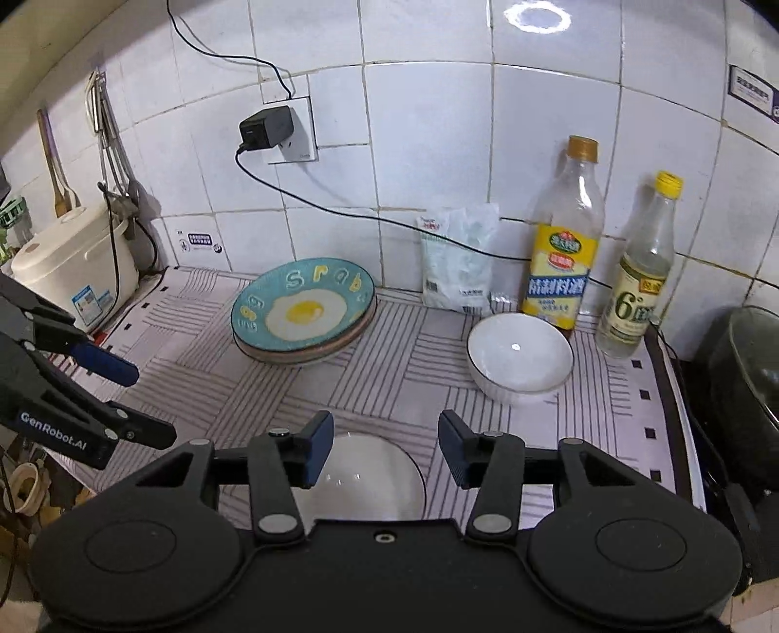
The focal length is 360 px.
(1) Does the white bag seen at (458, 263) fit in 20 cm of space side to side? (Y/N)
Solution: Y
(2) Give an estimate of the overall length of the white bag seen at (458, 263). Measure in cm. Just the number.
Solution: 13.5
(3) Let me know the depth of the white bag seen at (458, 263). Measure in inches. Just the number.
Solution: 17.3
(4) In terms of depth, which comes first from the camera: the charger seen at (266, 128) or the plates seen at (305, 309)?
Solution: charger
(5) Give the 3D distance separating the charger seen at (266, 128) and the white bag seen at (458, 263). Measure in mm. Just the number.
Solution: 289
